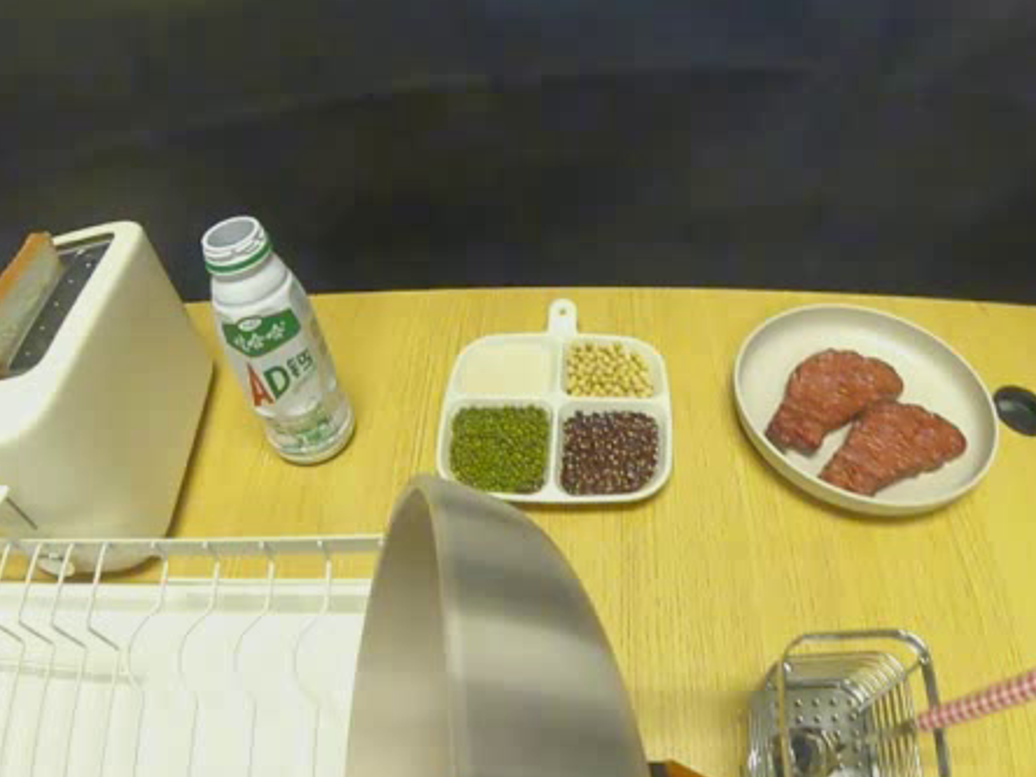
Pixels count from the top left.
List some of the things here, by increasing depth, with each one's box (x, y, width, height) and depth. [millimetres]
white green bottle: [203, 215, 152, 249]; 397 mm
brown meat piece: [821, 401, 147, 94]; 501 mm
brown meat piece: [765, 350, 138, 103]; 532 mm
white divided tray: [436, 299, 238, 205]; 552 mm
white round plate: [733, 303, 266, 213]; 553 mm

